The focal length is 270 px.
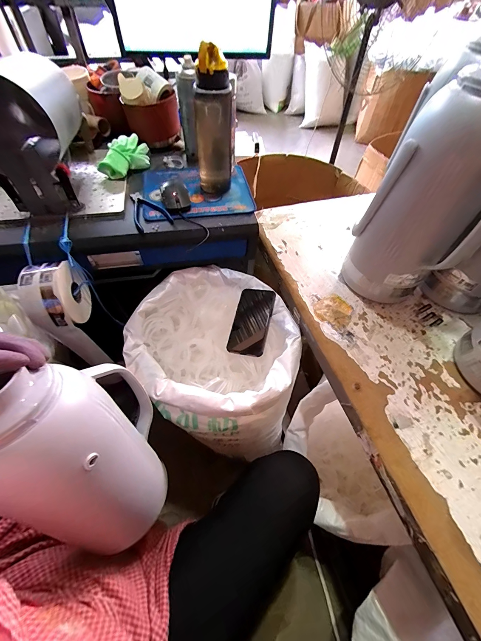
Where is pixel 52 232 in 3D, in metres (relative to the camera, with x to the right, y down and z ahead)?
(-0.386, -0.181, 0.555)

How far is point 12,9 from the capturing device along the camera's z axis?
1.073 meters

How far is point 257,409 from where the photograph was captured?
51.1 cm

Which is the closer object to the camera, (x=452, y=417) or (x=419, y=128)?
(x=419, y=128)

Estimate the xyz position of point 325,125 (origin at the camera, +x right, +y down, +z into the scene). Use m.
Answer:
(0.709, -1.628, 2.251)

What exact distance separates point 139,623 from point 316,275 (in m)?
0.646

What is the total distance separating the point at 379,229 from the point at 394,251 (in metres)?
0.047

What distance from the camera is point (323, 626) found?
0.692 metres

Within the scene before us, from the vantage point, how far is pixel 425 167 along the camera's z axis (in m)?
0.384

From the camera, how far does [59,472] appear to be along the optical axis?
27.8 centimetres

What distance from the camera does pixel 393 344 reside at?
0.518m

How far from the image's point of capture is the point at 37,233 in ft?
1.791

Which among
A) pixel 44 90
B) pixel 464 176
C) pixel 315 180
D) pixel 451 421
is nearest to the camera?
pixel 464 176

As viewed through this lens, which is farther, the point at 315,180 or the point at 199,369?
the point at 315,180

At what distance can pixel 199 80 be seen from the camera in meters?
0.479

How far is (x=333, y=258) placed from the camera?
655 mm

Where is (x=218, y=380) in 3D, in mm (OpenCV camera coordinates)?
(-44, 123, 548)

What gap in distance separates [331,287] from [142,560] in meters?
0.617

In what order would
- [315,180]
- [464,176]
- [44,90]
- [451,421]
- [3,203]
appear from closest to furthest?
[464,176], [451,421], [44,90], [3,203], [315,180]

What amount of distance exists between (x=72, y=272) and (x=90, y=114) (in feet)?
1.648

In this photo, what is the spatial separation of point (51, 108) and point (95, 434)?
0.686 meters

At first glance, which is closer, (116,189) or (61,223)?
(61,223)

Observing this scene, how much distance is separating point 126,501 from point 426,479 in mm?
416
